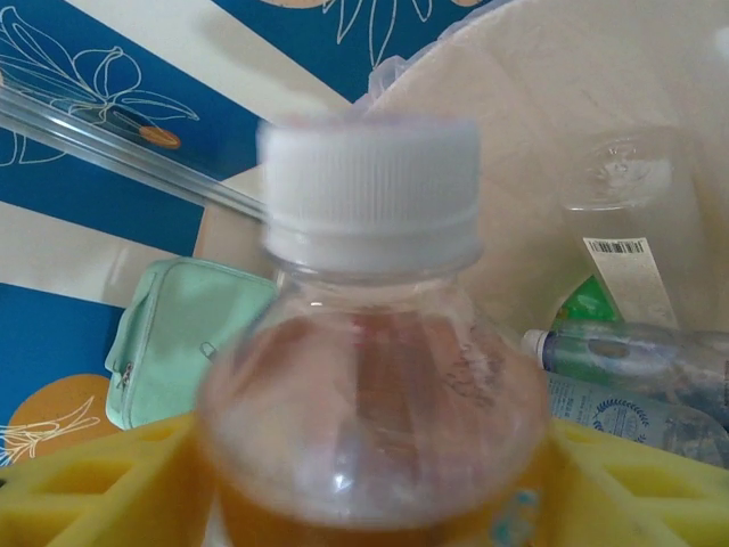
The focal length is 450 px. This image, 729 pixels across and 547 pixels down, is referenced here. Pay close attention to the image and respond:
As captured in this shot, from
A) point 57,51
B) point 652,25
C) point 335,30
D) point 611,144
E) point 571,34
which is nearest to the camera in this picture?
point 652,25

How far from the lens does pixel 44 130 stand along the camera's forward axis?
0.632 m

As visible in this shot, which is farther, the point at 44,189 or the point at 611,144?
the point at 44,189

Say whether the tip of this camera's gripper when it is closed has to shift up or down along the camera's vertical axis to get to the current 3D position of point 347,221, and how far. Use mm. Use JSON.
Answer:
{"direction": "up", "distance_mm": 42}

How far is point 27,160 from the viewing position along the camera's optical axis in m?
0.629

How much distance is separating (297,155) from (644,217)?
22.0cm

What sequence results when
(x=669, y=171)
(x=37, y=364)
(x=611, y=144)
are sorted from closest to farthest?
(x=669, y=171) < (x=611, y=144) < (x=37, y=364)

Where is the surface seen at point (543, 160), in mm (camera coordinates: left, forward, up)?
(-117, 287, 73)

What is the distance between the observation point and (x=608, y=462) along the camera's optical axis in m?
0.070

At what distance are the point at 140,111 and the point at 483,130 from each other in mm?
517

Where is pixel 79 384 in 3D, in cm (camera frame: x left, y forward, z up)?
(42.0, 65.7, -16.5)

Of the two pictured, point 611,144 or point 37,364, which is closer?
point 611,144

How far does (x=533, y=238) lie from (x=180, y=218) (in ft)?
2.063

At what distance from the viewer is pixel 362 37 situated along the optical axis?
0.410 meters

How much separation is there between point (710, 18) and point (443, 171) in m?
0.152

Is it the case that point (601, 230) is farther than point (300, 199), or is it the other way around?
point (601, 230)

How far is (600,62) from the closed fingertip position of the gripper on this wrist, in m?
0.207

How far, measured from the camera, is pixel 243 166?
725 mm

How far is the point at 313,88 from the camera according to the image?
49.7cm

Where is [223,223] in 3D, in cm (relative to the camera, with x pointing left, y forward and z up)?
(25.8, 83.1, 9.2)

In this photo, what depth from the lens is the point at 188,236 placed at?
2.595ft

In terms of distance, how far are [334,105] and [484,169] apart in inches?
11.13

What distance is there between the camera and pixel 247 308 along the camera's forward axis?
693 millimetres

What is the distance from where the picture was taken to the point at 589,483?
65 millimetres

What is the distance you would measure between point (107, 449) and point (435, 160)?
73mm

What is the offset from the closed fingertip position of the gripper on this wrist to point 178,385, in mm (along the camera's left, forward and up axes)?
(253, 516, -120)

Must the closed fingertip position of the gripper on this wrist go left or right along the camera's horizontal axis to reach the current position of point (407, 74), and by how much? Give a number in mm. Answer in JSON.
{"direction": "right", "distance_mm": 22}
